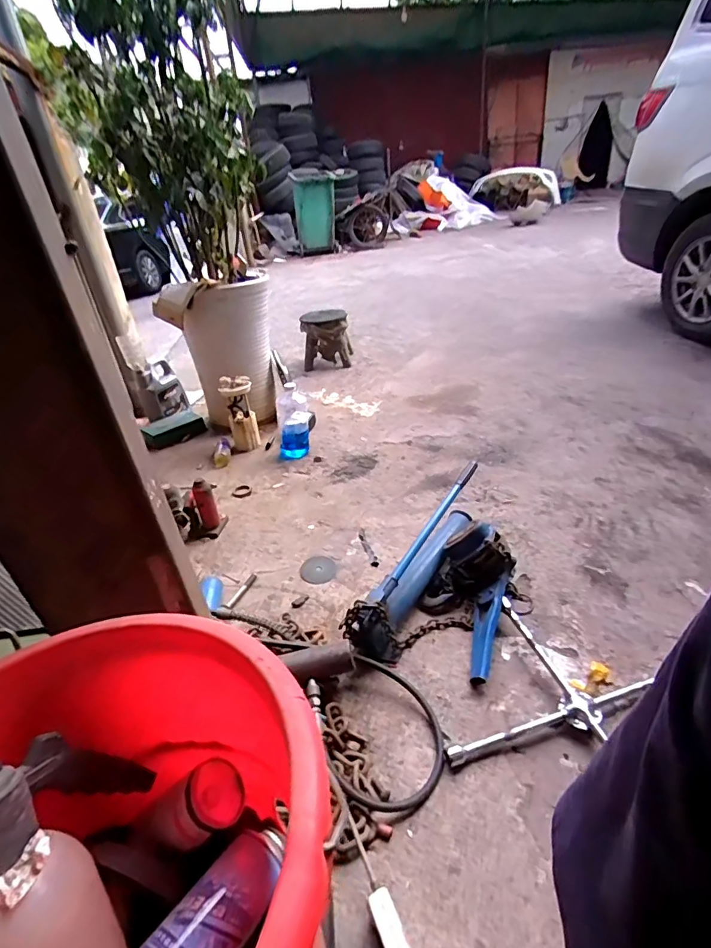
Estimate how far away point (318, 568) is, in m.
1.238
